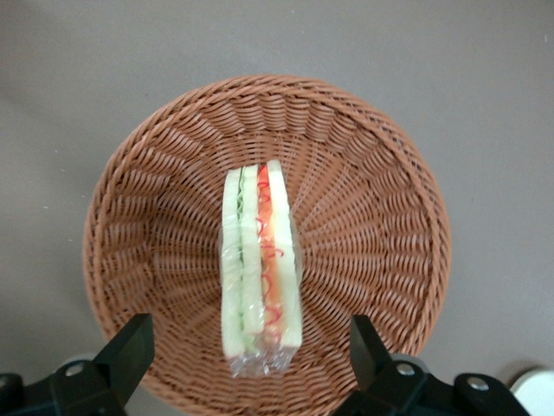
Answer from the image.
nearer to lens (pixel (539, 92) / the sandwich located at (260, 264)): The sandwich located at (260, 264)
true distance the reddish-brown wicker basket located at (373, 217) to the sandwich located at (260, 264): 13.4 centimeters
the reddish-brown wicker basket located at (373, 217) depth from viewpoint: 30.7 centimeters
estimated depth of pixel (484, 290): 33.8 centimeters
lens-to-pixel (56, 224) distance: 31.0 centimeters
